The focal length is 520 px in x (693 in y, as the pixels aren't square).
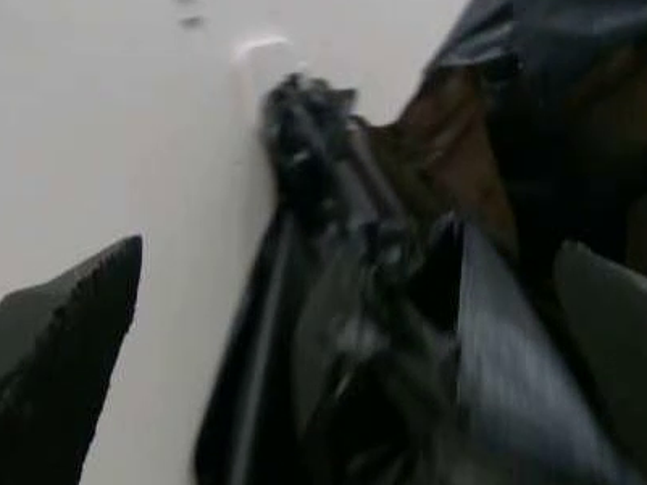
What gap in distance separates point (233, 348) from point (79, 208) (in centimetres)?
11.2

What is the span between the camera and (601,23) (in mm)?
230

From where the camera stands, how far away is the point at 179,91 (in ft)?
1.114

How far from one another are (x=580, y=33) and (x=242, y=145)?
214 millimetres

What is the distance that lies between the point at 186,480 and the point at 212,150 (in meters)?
0.159

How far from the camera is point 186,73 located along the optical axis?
0.343 metres

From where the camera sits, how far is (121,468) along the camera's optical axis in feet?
0.952

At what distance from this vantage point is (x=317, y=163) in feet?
1.146

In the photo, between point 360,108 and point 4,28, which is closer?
point 4,28

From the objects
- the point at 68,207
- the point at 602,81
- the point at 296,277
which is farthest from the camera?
the point at 296,277

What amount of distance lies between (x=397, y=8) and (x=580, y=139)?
26.9 cm

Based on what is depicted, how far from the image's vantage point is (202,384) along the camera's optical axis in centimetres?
32.6

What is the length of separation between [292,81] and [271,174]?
0.174ft

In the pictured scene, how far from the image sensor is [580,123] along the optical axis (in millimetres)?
248

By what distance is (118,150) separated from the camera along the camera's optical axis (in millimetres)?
309

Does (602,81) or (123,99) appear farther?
(123,99)

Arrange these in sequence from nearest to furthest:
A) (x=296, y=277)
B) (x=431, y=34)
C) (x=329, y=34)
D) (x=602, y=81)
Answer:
(x=602, y=81) → (x=296, y=277) → (x=329, y=34) → (x=431, y=34)

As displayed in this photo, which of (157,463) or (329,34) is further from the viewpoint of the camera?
(329,34)

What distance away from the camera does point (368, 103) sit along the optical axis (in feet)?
1.462

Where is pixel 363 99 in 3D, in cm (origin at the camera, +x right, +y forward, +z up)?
(3.3, 44.2, 8.9)

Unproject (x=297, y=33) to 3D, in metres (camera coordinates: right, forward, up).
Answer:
(-0.021, 0.406, 0.121)

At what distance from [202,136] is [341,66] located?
0.138 m

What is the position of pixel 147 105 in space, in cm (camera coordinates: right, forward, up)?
(-11.0, 32.4, 6.4)
